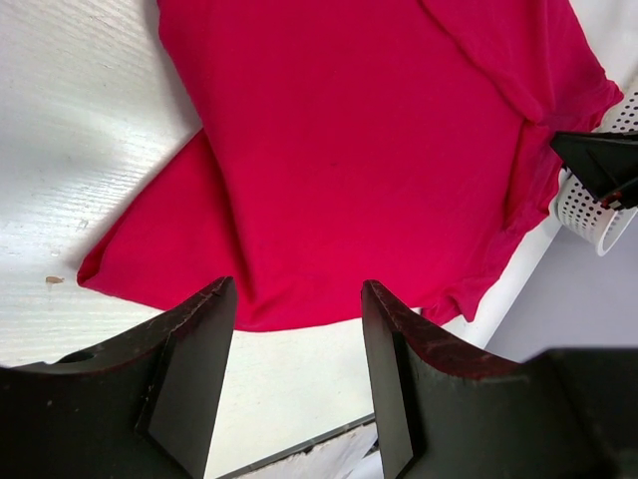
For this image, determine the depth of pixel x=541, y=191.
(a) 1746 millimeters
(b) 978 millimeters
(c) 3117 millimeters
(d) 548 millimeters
(d)
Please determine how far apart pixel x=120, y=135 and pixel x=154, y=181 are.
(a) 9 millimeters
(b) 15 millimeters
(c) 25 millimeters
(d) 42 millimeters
(c)
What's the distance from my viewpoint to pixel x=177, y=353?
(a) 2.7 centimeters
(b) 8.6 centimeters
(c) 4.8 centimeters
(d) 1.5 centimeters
(b)
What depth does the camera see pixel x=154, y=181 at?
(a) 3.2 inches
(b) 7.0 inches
(b)
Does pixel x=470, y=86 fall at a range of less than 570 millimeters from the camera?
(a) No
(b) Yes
(b)
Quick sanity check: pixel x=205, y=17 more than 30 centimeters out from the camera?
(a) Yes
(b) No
(b)
